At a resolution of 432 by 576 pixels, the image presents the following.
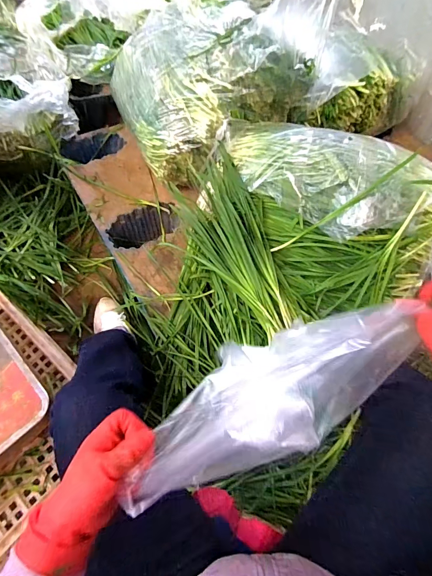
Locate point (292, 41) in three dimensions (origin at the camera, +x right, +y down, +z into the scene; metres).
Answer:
(0.179, -0.579, 0.746)

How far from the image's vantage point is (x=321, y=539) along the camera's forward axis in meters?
0.466

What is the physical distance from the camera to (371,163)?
0.663m

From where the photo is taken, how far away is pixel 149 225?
97.9cm

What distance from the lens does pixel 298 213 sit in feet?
2.381

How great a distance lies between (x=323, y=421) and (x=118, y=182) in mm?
898

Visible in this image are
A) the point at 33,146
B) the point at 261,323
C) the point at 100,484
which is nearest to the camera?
the point at 100,484

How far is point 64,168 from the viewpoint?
1.003 metres

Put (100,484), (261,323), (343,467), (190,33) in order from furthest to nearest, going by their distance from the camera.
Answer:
(190,33)
(261,323)
(343,467)
(100,484)

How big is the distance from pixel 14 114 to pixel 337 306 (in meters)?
1.019

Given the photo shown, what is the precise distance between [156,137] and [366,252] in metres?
0.621

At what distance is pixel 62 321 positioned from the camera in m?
0.908

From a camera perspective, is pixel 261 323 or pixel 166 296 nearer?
pixel 261 323

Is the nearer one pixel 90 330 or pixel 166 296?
pixel 166 296

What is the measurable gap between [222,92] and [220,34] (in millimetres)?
166

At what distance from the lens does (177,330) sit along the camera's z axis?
28.85 inches

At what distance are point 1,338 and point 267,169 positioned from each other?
64.8cm

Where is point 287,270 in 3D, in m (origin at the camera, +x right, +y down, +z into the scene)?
(0.169, -0.042, 0.758)

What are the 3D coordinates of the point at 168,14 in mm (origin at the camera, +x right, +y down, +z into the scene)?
(-147, -836, 966)

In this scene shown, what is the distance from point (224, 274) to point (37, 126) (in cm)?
81.0

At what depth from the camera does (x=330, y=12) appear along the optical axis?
0.729m

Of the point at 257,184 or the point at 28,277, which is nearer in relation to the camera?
the point at 257,184

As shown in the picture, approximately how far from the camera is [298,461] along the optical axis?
27.75 inches
